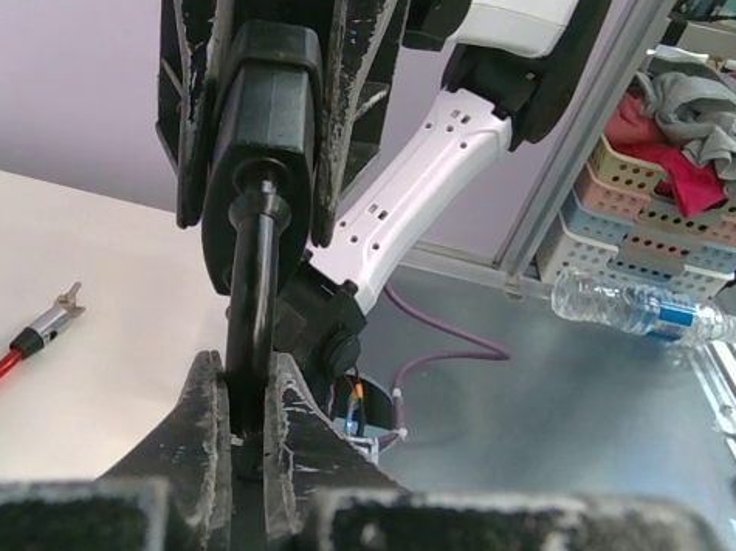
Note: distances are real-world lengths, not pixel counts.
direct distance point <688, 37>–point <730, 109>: 116mm
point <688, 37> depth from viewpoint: 829mm
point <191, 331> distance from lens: 646mm
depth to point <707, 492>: 682mm
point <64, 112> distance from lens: 771mm
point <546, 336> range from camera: 807mm
